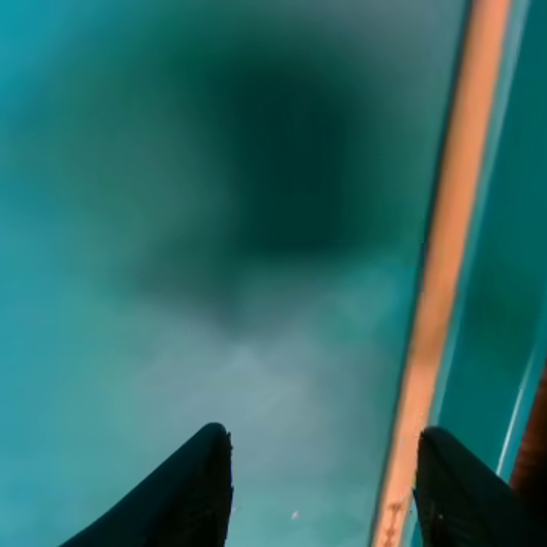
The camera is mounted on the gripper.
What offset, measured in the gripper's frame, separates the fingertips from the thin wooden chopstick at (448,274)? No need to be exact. 1 inch to the right, 1 inch up and 1 inch forward to reach the thin wooden chopstick at (448,274).
